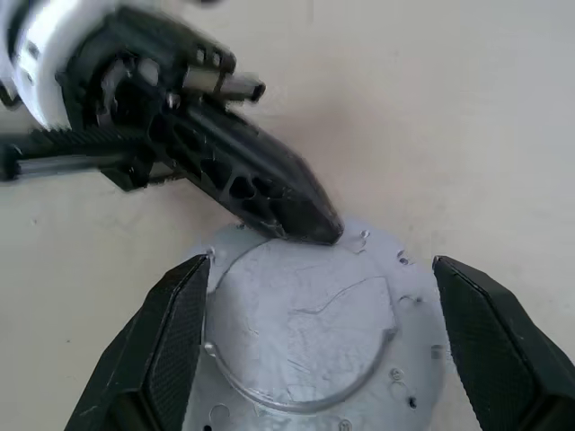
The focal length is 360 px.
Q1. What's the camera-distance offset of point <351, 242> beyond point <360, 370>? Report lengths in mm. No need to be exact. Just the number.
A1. 29

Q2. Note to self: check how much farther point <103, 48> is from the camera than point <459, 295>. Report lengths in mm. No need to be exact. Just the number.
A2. 20

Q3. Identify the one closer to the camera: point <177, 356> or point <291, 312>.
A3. point <177, 356>

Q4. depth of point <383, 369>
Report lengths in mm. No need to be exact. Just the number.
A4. 93

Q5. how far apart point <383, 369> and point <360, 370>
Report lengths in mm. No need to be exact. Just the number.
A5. 6

